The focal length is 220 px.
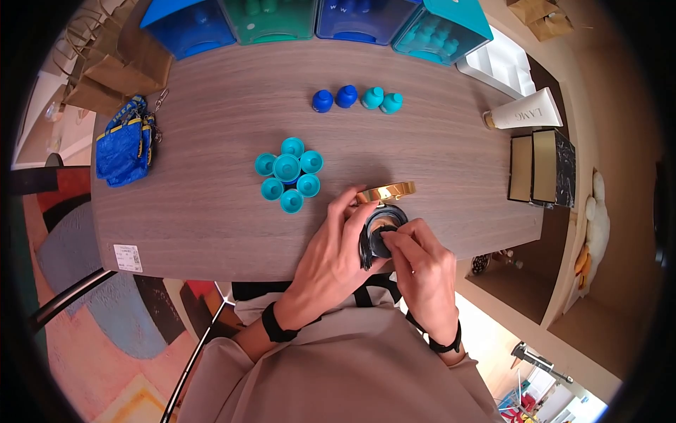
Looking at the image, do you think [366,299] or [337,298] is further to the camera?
[366,299]

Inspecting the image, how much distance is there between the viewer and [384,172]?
293mm

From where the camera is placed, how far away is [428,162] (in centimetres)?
30.0

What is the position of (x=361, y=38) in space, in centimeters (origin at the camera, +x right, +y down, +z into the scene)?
(3.5, -26.4, 25.3)

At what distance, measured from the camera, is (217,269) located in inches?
10.89

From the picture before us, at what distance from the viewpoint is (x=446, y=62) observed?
10.76 inches

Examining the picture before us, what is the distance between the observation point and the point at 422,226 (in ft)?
0.801

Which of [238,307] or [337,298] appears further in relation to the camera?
[238,307]

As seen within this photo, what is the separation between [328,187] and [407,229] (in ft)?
0.376

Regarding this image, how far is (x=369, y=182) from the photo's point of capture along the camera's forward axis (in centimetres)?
29.1

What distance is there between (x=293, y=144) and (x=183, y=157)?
0.177m

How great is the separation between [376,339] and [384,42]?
1.671 feet

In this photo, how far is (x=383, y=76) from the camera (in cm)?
27.1

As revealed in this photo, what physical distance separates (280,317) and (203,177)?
0.725 feet

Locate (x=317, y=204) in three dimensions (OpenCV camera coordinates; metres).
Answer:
(-0.027, -0.009, 0.286)

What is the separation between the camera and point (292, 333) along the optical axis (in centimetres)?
26.9

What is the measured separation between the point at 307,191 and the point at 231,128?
0.469ft

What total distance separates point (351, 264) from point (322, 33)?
1.067 feet

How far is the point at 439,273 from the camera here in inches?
8.24

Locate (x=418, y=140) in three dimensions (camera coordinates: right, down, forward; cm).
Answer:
(11.9, -10.5, 29.3)
